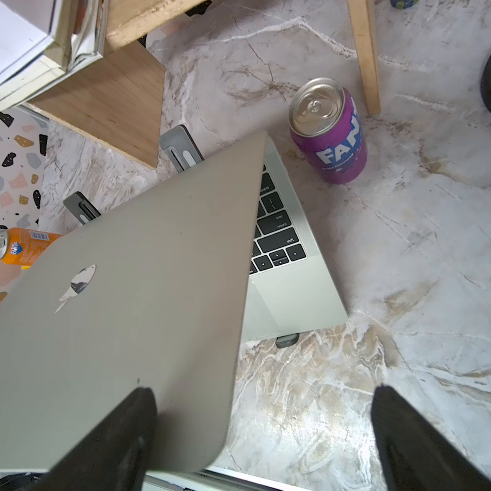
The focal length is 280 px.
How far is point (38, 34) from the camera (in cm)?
22.2
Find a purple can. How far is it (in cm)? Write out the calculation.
Location: (324, 121)
Edges: (294, 141), (359, 122)
Size in the image = sqrt((359 - 294)^2 + (141 - 122)^2) = 68 px
True size ≈ 6.3 cm
Distance = focal length * true size / size in the image = 280 * 6.3 / 68 = 25.9 cm
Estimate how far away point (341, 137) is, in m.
0.255
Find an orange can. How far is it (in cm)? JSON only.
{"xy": [19, 244], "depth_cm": 49.8}
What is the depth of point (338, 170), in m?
0.303
